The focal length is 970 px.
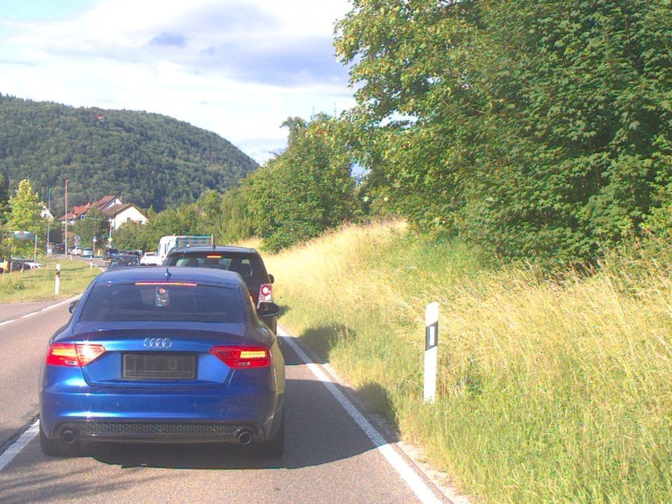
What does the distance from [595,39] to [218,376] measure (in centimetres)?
1198

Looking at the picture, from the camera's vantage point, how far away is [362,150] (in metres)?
28.2

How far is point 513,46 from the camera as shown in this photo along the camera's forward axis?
18673 millimetres

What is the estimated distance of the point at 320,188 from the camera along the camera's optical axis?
57.9 metres

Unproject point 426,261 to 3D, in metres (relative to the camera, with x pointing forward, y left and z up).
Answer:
(26.04, -2.37, -0.22)

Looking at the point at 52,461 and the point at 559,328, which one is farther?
the point at 559,328

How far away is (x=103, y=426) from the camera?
21.0ft

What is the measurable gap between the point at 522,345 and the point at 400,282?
39.8 feet

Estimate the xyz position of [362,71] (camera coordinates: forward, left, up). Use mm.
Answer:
(25536, -693, 4491)

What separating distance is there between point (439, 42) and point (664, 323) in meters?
15.3

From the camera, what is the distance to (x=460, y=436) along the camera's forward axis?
7.66 meters

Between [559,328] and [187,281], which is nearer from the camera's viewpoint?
[187,281]

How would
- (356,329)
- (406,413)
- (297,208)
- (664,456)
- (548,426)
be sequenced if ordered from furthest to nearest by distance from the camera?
(297,208), (356,329), (406,413), (548,426), (664,456)

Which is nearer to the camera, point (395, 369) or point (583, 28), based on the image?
point (395, 369)

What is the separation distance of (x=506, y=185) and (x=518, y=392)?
9372 mm

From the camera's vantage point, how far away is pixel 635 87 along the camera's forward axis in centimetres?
1716

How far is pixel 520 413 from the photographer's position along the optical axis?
8.39 meters

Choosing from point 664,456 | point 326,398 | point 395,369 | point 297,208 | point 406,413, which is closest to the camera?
point 664,456

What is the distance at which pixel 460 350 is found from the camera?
12.9 metres

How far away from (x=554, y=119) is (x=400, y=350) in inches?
220

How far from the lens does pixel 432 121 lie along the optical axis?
24068 millimetres

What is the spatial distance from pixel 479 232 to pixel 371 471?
48.6ft

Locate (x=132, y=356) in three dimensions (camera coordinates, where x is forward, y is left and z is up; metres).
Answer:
(6.50, 1.38, -0.67)
